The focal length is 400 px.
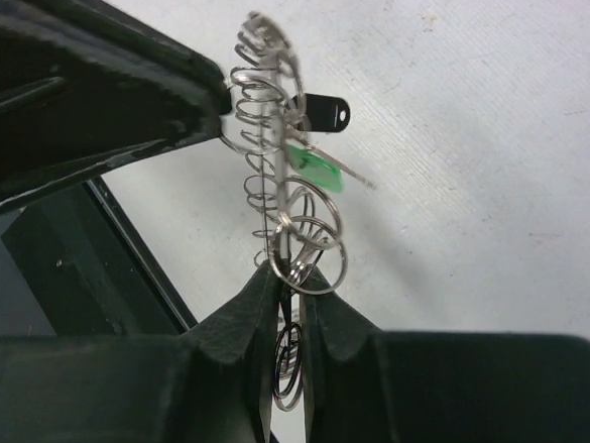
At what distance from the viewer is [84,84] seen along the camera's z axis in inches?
3.51

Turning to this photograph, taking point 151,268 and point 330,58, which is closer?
point 330,58

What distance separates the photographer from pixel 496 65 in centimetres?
32.7

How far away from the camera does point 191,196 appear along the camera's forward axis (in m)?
0.410

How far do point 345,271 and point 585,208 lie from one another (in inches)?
7.70

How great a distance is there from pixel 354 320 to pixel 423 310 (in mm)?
272

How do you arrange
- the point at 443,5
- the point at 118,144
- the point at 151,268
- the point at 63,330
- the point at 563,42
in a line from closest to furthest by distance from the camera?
1. the point at 118,144
2. the point at 563,42
3. the point at 443,5
4. the point at 151,268
5. the point at 63,330

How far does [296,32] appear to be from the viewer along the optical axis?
0.382 m

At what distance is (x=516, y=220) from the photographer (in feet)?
1.043

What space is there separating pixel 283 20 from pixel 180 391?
0.412m

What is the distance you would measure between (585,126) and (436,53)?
13.2cm

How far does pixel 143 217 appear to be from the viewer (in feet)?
1.402

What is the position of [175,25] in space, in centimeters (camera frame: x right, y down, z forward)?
(-12.8, -21.0, 42.4)

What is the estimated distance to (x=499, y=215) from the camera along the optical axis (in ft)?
1.056

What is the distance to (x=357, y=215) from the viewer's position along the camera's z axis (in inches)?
14.06

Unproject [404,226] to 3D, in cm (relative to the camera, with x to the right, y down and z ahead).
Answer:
(9.5, 0.4, 34.4)

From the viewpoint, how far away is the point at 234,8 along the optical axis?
15.90 inches

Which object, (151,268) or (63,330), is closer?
(151,268)

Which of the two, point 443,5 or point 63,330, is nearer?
point 443,5

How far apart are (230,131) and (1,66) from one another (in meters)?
0.317

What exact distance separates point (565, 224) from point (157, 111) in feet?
1.068

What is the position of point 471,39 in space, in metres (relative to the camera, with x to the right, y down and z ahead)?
(0.150, -0.154, 0.333)

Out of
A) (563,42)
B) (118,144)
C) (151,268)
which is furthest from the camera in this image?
(151,268)
